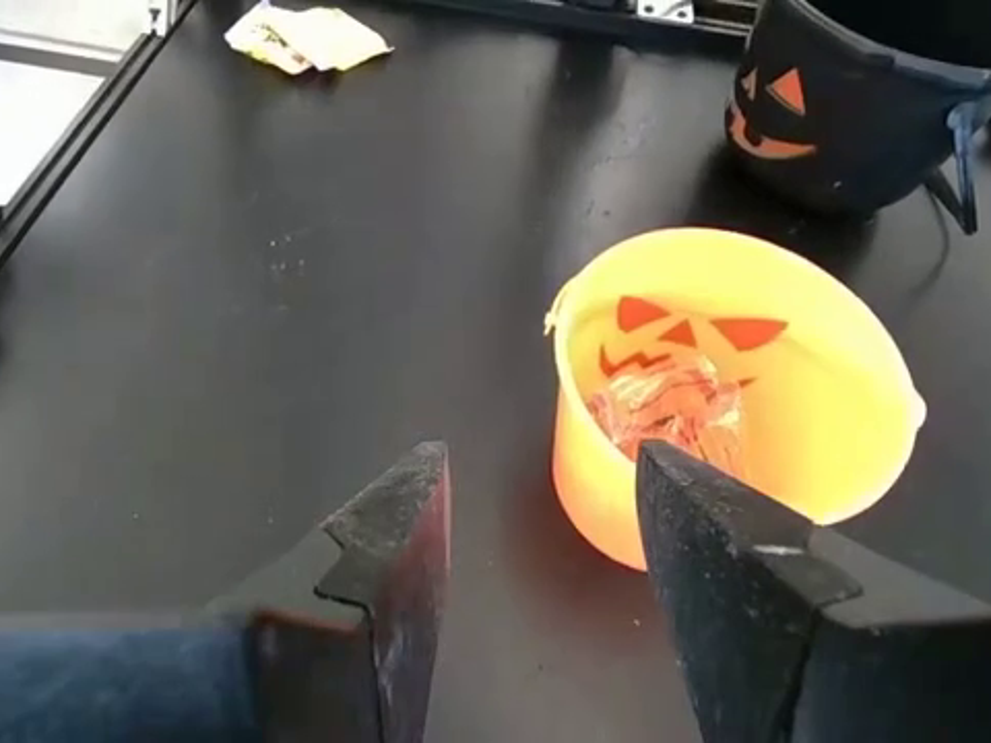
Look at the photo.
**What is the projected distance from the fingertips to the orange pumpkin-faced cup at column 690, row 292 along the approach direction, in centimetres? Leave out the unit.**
22.9

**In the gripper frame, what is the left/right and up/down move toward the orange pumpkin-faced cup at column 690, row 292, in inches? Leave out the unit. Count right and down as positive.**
(+3.8, +1.0)

